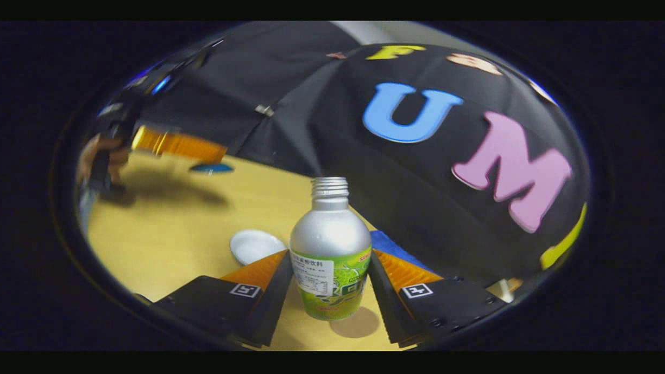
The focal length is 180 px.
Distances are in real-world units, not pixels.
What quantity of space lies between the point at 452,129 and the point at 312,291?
1.926 feet

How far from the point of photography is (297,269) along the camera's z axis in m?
0.110

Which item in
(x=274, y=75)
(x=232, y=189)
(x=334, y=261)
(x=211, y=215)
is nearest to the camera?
(x=334, y=261)

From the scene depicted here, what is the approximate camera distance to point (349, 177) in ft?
2.118

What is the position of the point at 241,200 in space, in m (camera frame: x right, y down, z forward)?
(-0.180, 0.029, 0.306)

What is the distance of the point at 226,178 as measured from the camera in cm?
34.1

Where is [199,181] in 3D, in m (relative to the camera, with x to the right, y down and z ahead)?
(-0.270, -0.014, 0.275)

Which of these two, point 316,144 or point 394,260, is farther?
point 316,144

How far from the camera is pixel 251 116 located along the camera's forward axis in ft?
1.781

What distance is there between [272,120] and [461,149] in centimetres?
64.5

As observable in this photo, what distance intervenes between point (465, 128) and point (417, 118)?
0.562 ft

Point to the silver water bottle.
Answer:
[330,262]

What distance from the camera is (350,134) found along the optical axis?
0.577 metres

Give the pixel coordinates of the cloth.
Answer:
(386, 243)

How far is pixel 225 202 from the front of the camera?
0.272 m

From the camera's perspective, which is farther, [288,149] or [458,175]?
[288,149]

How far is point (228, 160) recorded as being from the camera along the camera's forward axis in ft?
1.426

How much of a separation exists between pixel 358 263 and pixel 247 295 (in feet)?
0.238

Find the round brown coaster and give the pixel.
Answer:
(357, 322)

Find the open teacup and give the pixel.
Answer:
(257,246)

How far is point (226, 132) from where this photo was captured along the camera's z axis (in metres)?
0.561

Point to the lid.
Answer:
(211, 168)
